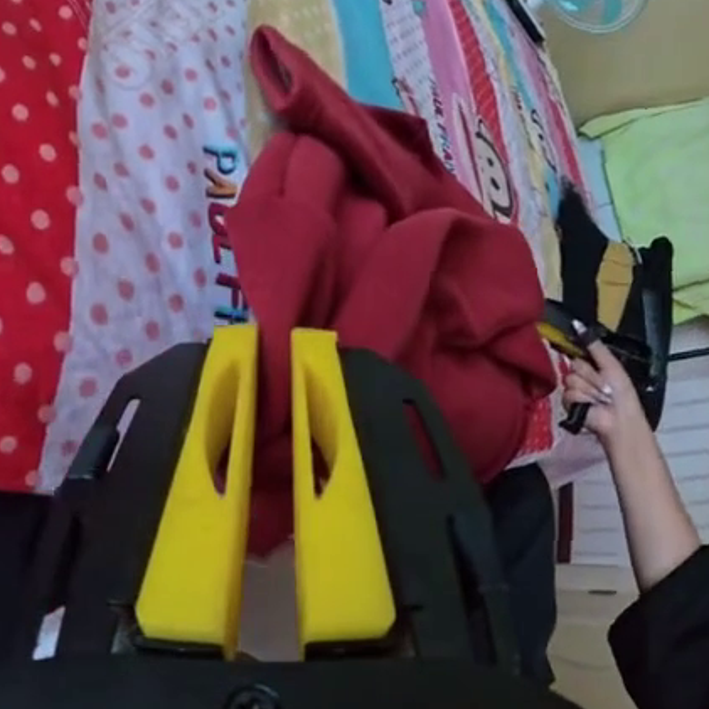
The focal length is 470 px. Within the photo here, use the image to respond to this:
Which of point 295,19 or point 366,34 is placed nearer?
point 295,19

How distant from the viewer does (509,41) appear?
95.4 centimetres

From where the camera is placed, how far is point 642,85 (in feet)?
5.603

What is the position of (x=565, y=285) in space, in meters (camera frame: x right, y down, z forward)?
(0.370, -0.116, 0.788)

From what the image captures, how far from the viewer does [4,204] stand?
0.423 ft

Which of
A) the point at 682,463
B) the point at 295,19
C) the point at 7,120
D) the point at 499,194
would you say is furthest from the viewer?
the point at 682,463

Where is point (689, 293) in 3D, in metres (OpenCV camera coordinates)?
(1.433, -0.239, 1.749)

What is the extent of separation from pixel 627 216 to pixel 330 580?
2.261 meters

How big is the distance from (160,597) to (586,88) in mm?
2341

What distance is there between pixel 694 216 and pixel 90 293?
2.257m

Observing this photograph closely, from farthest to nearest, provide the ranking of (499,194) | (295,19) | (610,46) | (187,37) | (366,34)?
(610,46) → (499,194) → (366,34) → (295,19) → (187,37)

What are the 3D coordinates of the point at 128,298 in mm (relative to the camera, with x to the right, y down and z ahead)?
(-88, -22, 170)

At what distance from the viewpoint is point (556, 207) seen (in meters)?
0.844

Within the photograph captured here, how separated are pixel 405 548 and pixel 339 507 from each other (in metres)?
0.013

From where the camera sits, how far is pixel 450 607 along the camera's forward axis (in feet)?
0.220

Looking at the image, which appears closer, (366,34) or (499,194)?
(366,34)

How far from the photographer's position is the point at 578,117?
77.04 inches

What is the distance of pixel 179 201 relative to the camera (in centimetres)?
19.3

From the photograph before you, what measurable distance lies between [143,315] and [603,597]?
235.8cm

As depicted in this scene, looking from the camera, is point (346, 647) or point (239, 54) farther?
point (239, 54)

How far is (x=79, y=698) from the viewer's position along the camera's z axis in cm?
4.2

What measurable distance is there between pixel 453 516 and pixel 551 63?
1723 millimetres

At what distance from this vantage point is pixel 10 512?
14.3 centimetres
